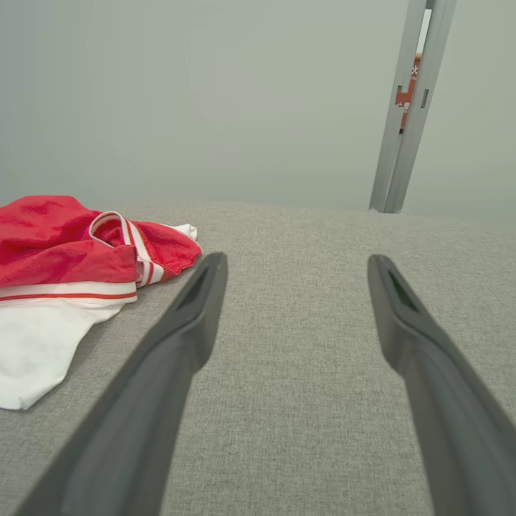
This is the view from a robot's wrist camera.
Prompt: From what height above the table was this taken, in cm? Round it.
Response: It's 20cm up.

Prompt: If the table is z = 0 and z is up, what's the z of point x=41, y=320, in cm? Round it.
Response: Its height is 2cm.

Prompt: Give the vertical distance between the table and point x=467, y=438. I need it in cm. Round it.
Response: It's 15cm up.

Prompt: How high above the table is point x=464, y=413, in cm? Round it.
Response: It's 15cm up.

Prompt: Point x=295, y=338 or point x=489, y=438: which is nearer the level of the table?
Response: Point x=295, y=338 is lower.

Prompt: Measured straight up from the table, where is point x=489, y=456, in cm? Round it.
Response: It's 15cm up.

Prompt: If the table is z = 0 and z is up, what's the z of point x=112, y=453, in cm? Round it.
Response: Its height is 14cm.

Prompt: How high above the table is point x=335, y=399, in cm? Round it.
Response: Its height is 0cm.

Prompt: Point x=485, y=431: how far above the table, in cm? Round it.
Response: Its height is 15cm.

